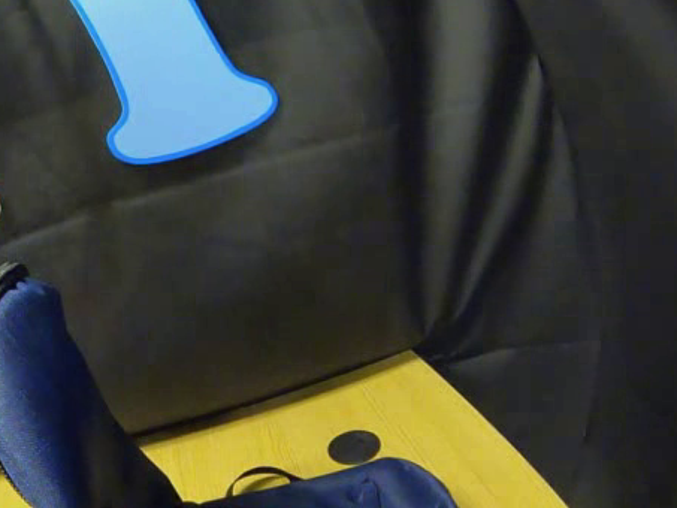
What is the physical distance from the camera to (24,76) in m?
0.32

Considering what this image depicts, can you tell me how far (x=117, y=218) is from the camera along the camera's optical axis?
0.40 metres

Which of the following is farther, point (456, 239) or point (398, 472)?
point (456, 239)

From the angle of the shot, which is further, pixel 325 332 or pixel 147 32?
pixel 325 332

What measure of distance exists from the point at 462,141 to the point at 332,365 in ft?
1.13

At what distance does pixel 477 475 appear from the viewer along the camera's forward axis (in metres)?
0.42

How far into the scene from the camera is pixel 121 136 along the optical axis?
0.38m

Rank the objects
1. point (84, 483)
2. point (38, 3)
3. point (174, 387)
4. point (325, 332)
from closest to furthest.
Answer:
point (84, 483), point (38, 3), point (174, 387), point (325, 332)

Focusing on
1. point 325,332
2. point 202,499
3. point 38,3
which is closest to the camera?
point 38,3

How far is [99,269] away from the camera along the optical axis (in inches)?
15.85

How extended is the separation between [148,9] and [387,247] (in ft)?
1.22

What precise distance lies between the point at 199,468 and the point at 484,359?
0.42 m

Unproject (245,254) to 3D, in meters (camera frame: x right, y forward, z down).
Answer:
(-0.092, 0.472, 0.001)

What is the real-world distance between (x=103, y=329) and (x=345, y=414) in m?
0.30

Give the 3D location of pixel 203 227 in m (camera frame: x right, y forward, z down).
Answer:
(-0.126, 0.441, -0.028)

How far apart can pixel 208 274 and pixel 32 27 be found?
0.32m

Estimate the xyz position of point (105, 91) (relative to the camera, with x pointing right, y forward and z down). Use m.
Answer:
(-0.183, 0.361, -0.167)

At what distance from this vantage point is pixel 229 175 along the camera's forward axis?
0.44m

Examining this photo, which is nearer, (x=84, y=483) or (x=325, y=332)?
(x=84, y=483)

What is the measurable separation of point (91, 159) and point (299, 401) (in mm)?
396

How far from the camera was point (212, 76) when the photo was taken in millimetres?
405

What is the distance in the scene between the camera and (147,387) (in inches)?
18.62

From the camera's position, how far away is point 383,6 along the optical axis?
1.556 ft
